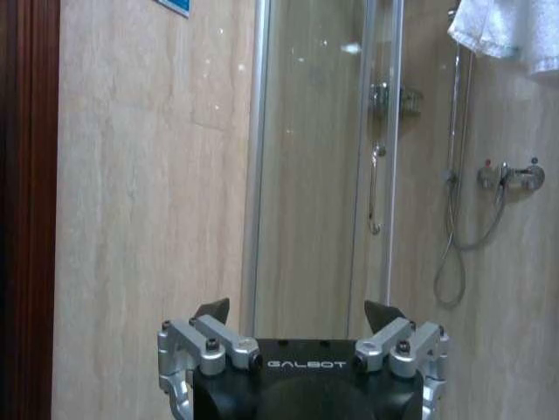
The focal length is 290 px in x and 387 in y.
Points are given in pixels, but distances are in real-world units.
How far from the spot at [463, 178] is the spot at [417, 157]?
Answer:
21.2 cm
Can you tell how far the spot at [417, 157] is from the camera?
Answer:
137.2 cm
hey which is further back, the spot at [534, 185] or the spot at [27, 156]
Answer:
the spot at [534, 185]
